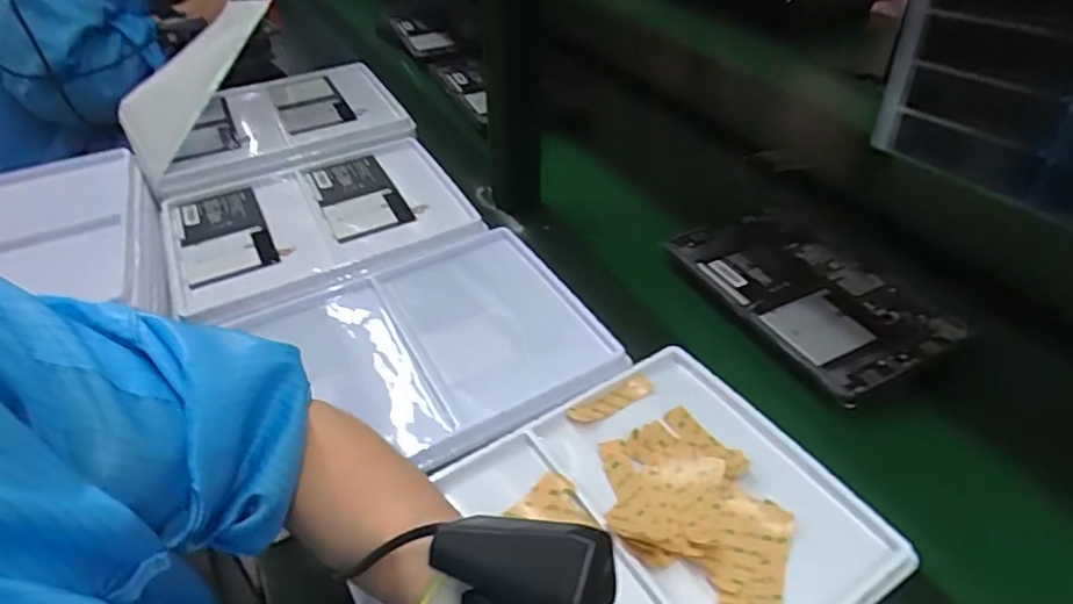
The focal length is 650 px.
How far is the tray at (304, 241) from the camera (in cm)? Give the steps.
Opposite edges: (169, 280), (469, 201)
Actual size ≈ 37.1 cm
Size in pixels = √((469 - 169)² + (280 - 201)²) = 310 px
Distance = focal length · actual size / size in pixels = 650 · 37.1 / 310 = 77.8 cm
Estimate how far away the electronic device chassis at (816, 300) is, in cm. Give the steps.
Opposite edges: (680, 235), (914, 371)
Actual size ≈ 26.9 cm
Size in pixels = √((914 - 680)² + (371 - 235)²) = 271 px
Distance = focal length · actual size / size in pixels = 650 · 26.9 / 271 = 64.5 cm
